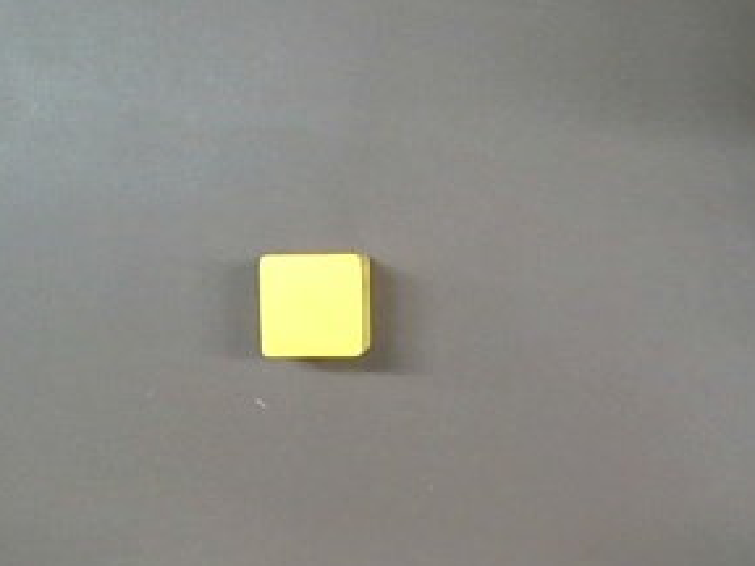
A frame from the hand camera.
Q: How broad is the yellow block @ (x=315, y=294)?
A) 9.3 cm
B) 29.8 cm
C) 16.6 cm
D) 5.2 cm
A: D)
